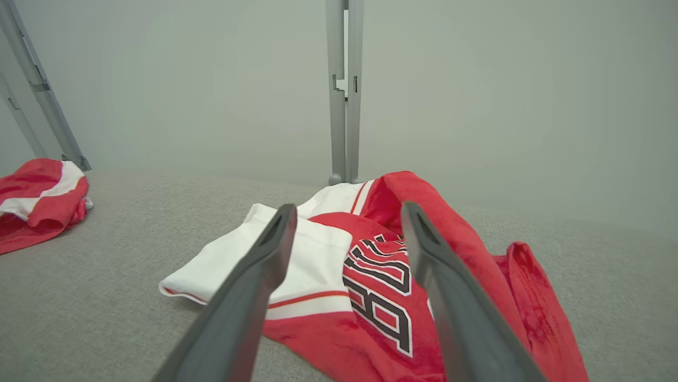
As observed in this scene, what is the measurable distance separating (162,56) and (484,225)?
86.9 centimetres

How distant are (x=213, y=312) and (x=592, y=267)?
36.9 centimetres

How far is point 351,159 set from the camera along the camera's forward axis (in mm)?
714

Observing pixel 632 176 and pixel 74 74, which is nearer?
pixel 632 176

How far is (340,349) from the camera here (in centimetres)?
17.3

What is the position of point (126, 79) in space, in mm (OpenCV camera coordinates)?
(-636, -328, 759)

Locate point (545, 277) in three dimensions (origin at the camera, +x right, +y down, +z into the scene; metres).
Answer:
(0.190, 0.081, 0.236)

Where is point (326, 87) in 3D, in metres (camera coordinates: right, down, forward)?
(-0.031, -0.253, 0.647)

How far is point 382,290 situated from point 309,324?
5.9cm

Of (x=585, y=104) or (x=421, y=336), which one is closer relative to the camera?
(x=421, y=336)

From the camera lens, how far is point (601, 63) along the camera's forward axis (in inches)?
19.18

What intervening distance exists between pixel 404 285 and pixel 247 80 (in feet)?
2.197

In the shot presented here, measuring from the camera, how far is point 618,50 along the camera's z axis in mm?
471

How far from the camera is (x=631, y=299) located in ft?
0.761

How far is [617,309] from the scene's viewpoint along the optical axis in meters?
0.223

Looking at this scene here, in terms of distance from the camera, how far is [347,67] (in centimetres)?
60.8

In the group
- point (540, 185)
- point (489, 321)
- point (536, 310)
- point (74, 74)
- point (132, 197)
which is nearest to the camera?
point (489, 321)

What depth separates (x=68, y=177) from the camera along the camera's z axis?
1.475ft

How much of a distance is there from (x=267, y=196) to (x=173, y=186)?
0.167 meters

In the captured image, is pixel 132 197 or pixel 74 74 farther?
pixel 74 74

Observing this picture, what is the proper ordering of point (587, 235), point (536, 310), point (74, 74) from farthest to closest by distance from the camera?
point (74, 74), point (587, 235), point (536, 310)

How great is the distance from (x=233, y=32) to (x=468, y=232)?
693mm

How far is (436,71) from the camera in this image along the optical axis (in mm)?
562
